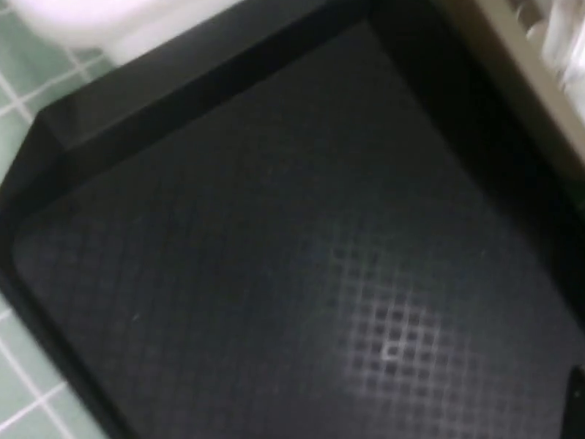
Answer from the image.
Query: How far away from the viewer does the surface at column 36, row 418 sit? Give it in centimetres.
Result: 36.3 cm
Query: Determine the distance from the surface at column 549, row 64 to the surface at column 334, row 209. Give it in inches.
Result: 6.0 in
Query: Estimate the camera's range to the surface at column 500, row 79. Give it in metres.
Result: 0.404 m
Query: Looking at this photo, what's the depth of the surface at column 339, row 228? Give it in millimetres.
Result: 401 mm
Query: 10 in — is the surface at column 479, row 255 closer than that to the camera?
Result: nope
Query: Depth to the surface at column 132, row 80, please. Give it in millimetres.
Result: 370 mm
